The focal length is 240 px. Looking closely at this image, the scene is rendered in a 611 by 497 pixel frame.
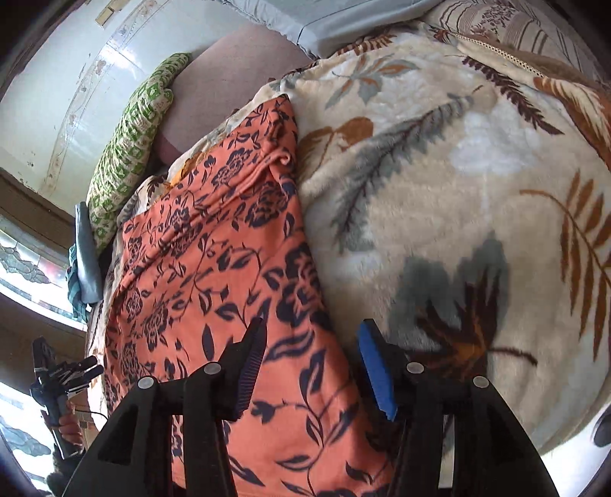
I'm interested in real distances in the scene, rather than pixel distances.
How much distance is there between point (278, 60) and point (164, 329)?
594 mm

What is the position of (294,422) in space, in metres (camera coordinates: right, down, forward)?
(-0.010, 0.104, 0.126)

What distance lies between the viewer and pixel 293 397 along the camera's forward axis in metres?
0.132

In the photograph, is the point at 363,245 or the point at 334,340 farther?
the point at 363,245

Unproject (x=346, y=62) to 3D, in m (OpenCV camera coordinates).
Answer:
(0.065, -0.357, 0.305)

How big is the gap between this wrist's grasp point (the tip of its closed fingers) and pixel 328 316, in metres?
0.020

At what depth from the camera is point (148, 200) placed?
19.60 inches

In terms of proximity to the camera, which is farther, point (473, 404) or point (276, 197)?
point (276, 197)

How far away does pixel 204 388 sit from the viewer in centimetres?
6.5

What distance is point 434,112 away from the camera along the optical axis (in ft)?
0.551

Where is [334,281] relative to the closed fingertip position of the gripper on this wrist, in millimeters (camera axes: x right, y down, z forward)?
(17, -22, 39)

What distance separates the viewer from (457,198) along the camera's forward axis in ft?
0.469

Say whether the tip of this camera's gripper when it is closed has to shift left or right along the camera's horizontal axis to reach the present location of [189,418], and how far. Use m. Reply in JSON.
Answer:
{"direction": "left", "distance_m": 0.037}

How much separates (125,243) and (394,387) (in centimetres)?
56.7

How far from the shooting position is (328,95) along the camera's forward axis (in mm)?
300

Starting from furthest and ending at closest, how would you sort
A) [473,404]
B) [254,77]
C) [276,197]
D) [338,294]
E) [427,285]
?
1. [254,77]
2. [276,197]
3. [338,294]
4. [427,285]
5. [473,404]

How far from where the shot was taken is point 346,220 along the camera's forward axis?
0.624ft

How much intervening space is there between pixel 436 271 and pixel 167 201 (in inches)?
17.22

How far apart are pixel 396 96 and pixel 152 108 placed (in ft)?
1.850

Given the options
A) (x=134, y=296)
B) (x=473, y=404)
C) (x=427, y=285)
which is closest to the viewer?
(x=473, y=404)

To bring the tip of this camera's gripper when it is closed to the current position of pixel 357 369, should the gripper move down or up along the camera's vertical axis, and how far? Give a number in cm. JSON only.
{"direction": "down", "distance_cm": 3.1}

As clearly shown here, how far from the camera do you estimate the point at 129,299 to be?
1.151 ft

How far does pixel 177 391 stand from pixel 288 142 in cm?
27.5

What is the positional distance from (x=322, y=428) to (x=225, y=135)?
1.700 feet

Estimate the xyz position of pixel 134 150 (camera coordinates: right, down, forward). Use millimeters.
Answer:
(-479, -302, 456)

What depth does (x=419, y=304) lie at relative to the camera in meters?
0.133

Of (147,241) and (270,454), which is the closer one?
(270,454)
